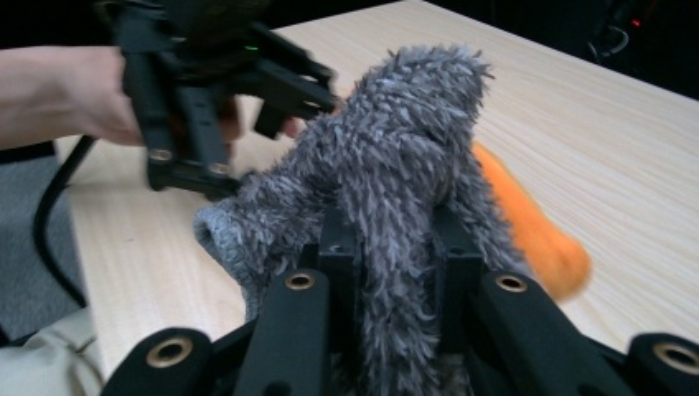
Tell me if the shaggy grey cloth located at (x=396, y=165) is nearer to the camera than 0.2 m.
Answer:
yes
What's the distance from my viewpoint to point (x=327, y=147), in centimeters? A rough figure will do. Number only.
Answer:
9
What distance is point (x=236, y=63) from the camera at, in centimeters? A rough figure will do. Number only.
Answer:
18
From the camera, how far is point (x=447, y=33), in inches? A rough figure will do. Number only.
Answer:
22
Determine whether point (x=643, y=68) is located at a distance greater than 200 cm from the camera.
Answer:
no
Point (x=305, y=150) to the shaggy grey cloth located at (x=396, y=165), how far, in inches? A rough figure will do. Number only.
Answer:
1
